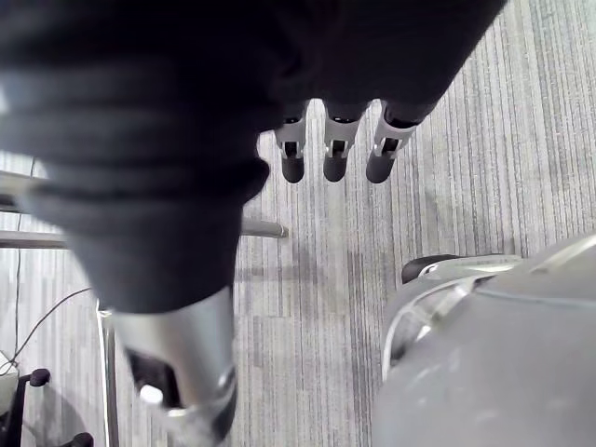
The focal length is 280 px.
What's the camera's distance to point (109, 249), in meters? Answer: 0.058 m
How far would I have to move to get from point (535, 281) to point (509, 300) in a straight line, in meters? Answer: 0.020 m
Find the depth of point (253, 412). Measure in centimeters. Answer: 67.8 cm
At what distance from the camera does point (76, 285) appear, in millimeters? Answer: 979 mm
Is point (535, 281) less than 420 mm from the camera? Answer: yep
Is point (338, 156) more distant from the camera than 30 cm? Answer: nope
